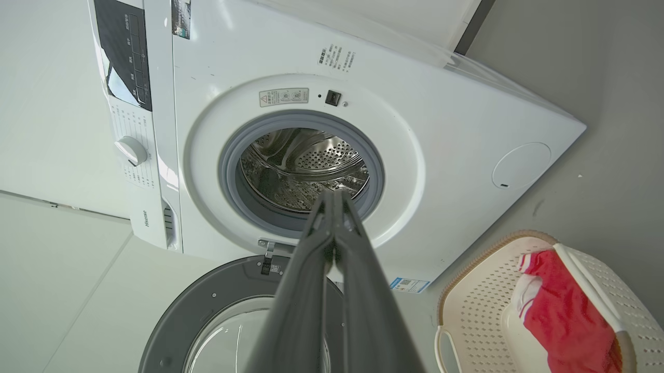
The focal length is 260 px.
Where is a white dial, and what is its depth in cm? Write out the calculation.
Pixel: (132, 151)
Opposite edges: (124, 137), (140, 163)
Size in the image = √((140 − 124)² + (163 − 137)²) = 31 px
Real size ≈ 5.4 cm
Depth = focal length × real size ÷ size in the image = 260 × 5.4 ÷ 31 = 45.3 cm
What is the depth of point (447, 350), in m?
0.491
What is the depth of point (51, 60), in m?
0.956
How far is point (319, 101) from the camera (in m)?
0.427
